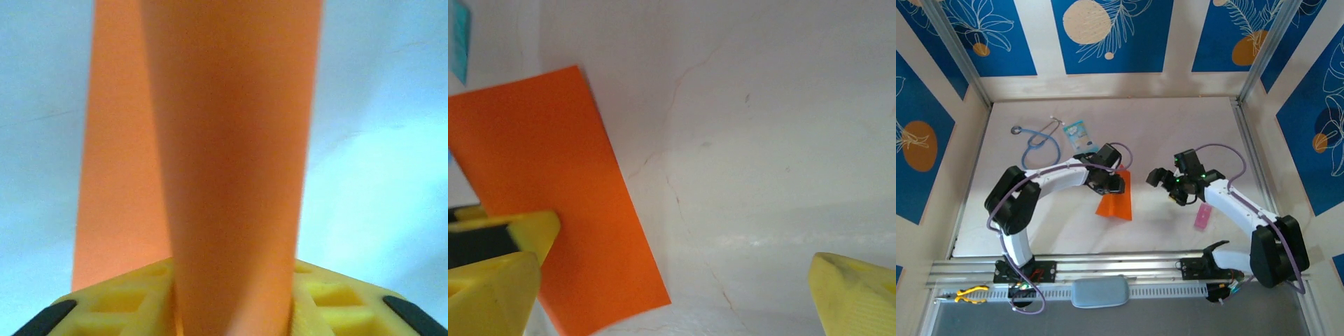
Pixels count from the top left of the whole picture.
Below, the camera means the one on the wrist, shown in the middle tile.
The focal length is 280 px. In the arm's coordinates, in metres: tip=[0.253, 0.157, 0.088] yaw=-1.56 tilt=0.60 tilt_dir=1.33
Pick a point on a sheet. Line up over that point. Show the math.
Sheet: pixel (581, 189)
Where the gripper would land: (749, 191)
Error right in the picture ≈ -0.121 m
Error up in the picture ≈ -0.020 m
Picture right, in the arm's axes = (cos(yaw), sin(yaw)) = (cos(-1.56), sin(-1.56)) = (0.011, -1.000)
Picture up, in the arm's axes = (-sin(yaw), cos(yaw)) = (1.000, 0.011)
Move = error right × picture right + error up × picture up = -0.121 × (0.011, -1.000) + (-0.020) × (1.000, 0.011) = (-0.021, 0.121) m
New position = tip + move = (0.253, 0.157) + (-0.021, 0.121) = (0.232, 0.278) m
Length of the move = √((-0.021)² + 0.121²) = 0.123 m
Lined up before moving (within 0.02 m)? 0.123 ≥ 0.02, so no
